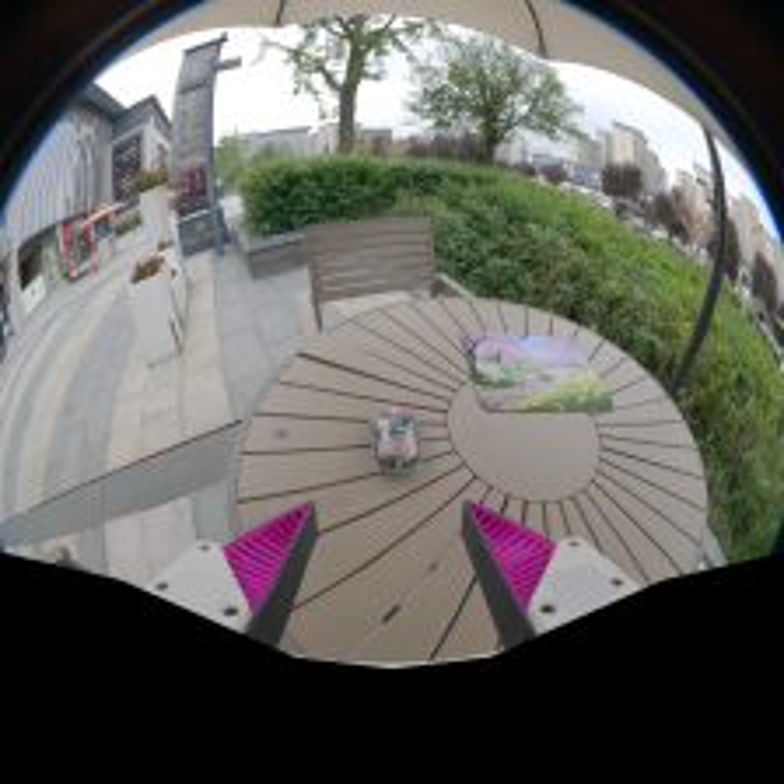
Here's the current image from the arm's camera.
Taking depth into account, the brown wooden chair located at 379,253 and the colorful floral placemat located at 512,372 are 782mm apart.
